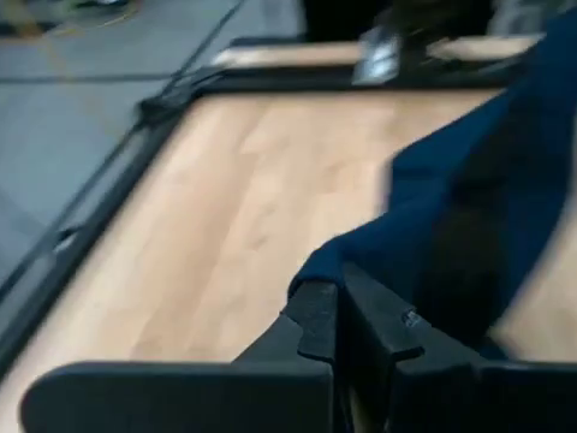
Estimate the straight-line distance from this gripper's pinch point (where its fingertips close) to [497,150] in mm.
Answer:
76

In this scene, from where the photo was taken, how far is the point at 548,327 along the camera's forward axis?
1.067 feet

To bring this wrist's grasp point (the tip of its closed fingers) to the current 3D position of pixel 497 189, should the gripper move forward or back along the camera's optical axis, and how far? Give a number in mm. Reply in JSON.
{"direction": "forward", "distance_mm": 25}

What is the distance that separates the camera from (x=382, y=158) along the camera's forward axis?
0.527 m

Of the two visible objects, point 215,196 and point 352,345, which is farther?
point 215,196

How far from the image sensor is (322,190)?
0.502 m

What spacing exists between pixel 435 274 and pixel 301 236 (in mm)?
314

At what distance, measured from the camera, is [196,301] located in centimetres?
41.2

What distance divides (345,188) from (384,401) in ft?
1.449

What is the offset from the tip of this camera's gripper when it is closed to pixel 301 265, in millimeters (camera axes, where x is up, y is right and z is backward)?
(-32, 1, -314)

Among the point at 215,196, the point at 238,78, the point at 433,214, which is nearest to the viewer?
the point at 433,214

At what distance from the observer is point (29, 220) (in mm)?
2085

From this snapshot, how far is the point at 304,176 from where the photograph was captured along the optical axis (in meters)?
0.529

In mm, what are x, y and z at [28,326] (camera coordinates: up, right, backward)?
(-116, -274, -414)

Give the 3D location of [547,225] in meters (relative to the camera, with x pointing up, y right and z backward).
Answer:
(-0.003, 0.095, -0.138)

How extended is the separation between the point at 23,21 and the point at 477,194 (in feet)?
17.836

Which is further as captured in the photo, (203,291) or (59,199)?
(59,199)

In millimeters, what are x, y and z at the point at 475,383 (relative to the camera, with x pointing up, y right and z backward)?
(-16, 18, -36)

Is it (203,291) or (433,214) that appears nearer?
(433,214)

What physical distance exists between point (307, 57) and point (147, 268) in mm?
522

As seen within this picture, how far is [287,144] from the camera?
0.587m

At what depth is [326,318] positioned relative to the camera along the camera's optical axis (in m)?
0.073

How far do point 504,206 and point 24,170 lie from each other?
290.6 centimetres

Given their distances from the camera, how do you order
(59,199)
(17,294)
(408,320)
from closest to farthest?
(408,320)
(17,294)
(59,199)

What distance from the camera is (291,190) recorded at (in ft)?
1.682

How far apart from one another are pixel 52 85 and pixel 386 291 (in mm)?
4027

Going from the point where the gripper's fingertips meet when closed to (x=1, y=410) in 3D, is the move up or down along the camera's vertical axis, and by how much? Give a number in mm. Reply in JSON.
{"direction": "down", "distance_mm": 158}
